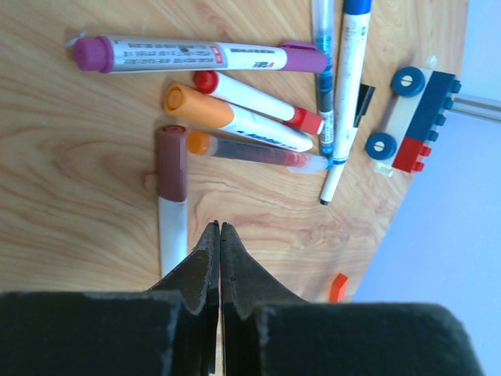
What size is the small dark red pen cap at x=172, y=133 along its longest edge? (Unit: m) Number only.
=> 0.032
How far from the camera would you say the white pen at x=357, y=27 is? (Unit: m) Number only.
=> 0.200
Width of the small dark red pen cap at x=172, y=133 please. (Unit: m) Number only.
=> 0.012
